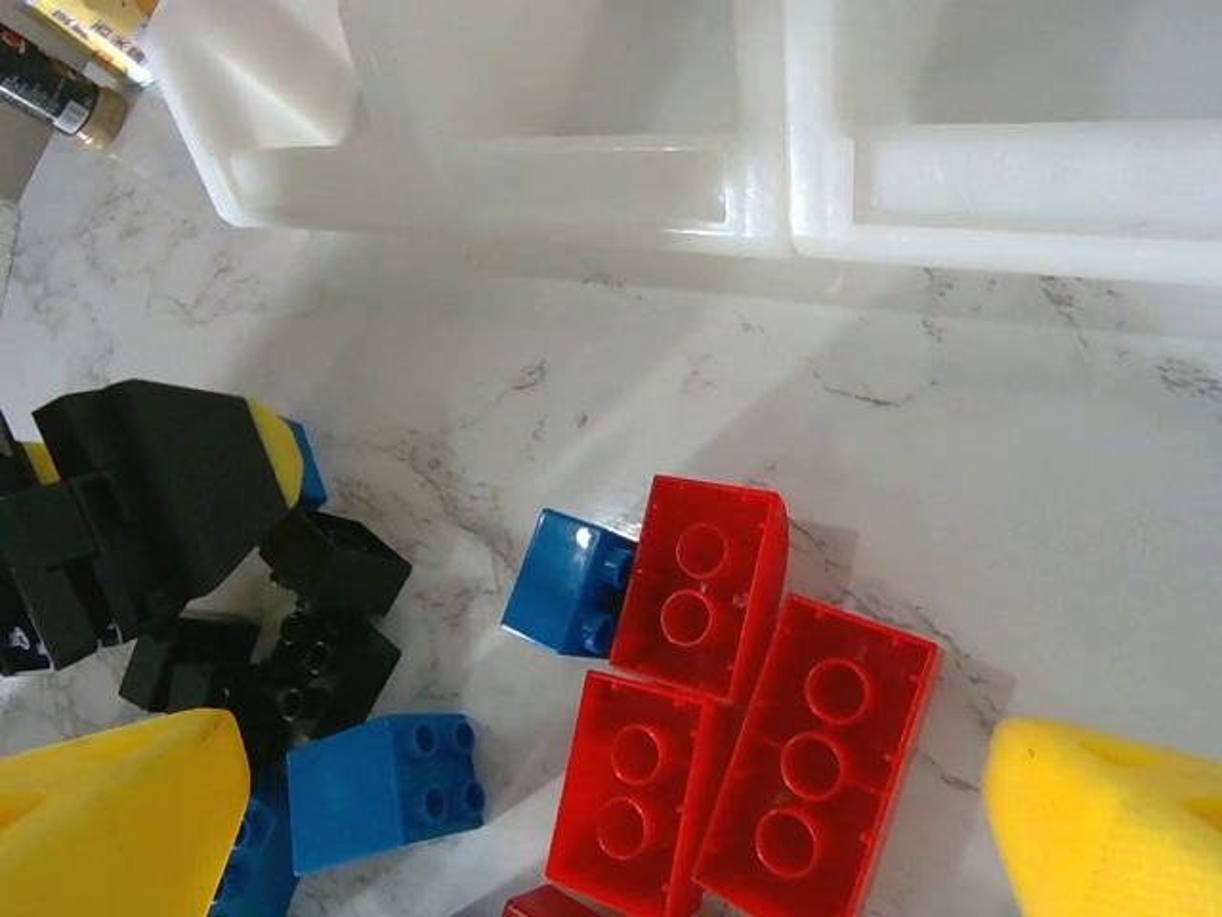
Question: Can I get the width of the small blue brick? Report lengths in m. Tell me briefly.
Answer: The small blue brick: about 0.026 m.

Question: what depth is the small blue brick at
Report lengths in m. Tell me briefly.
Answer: Around 0.178 m.

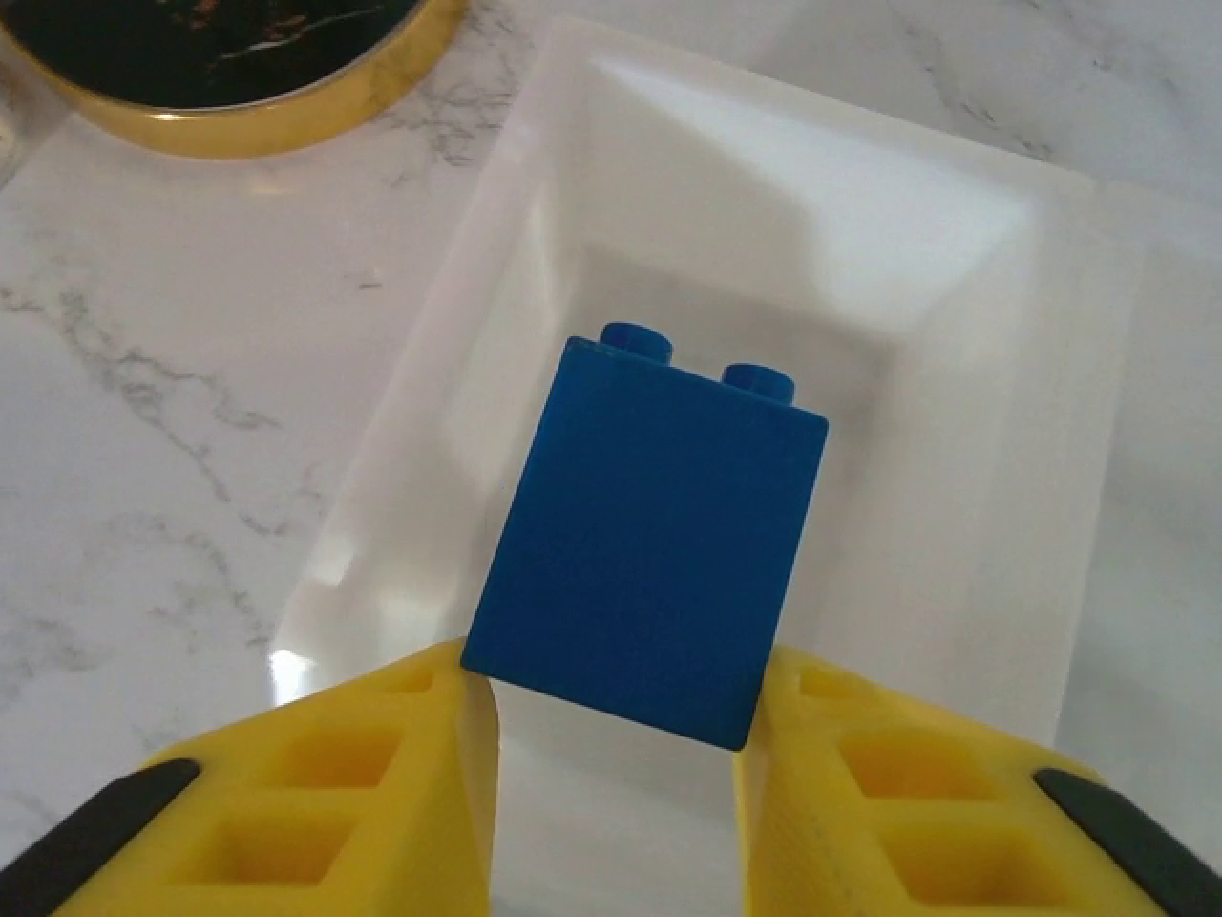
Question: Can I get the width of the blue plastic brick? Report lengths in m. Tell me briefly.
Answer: The blue plastic brick: about 0.032 m.

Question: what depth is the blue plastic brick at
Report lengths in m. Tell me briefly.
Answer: Around 0.083 m.

